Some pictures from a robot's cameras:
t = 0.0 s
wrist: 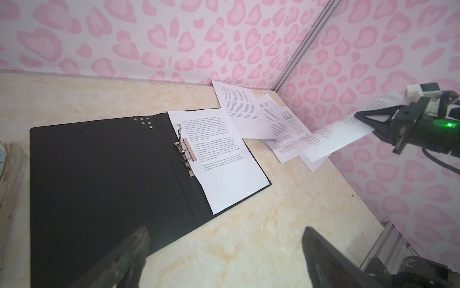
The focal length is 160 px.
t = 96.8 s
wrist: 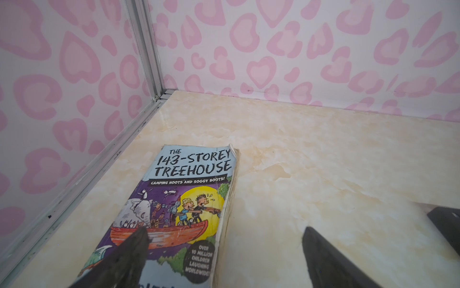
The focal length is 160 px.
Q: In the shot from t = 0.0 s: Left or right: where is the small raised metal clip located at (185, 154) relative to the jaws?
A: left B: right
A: A
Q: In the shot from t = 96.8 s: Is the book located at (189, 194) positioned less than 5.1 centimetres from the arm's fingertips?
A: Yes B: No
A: B
